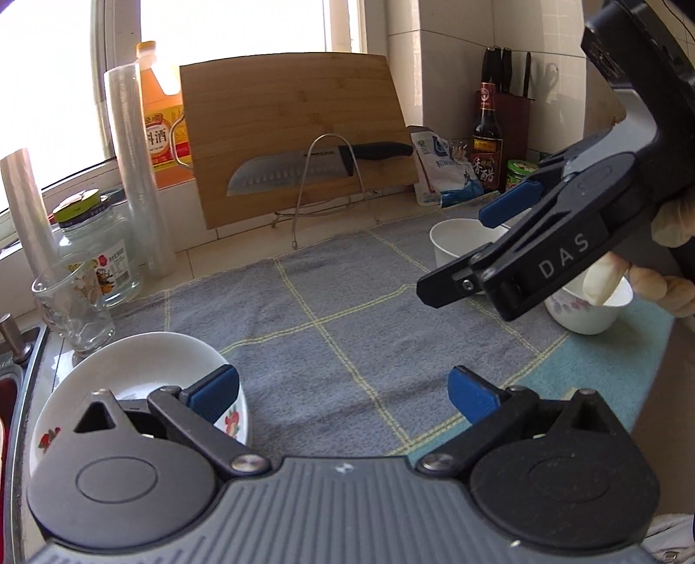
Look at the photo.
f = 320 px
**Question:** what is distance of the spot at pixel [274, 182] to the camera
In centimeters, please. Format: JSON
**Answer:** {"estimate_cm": 42.0}

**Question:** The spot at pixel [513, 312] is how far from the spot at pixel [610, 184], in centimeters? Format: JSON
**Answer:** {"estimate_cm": 6.0}

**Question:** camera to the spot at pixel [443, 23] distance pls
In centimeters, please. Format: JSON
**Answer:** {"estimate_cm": 48.4}

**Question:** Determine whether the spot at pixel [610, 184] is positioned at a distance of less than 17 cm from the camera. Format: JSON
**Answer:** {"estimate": true}

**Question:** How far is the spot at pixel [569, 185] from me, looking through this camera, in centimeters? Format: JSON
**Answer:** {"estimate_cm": 11.2}

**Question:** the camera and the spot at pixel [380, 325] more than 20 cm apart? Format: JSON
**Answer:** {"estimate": true}

